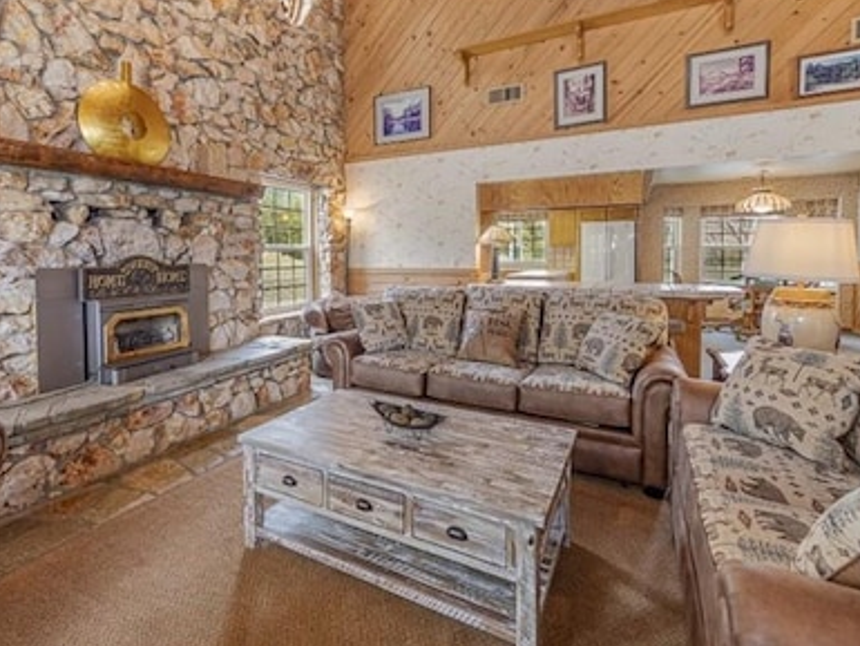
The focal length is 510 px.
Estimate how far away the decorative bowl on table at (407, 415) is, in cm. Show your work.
Opposite edges: (371, 407), (444, 418)
Actual span ≈ 32.3 cm
Span in the image = √((444 - 371)² + (418 - 407)²) = 74 px
Depth = focal length × actual span / span in the image = 510 × 32.3 / 74 = 222.6 cm
